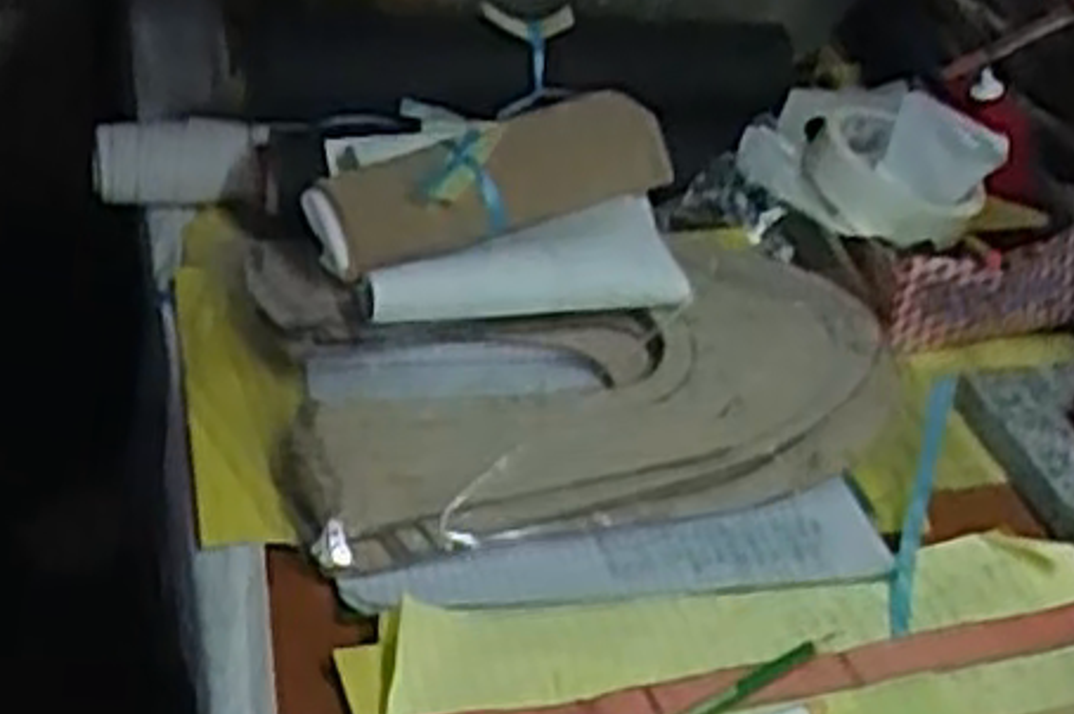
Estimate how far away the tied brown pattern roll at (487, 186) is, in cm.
87.1
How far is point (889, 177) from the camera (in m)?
0.894
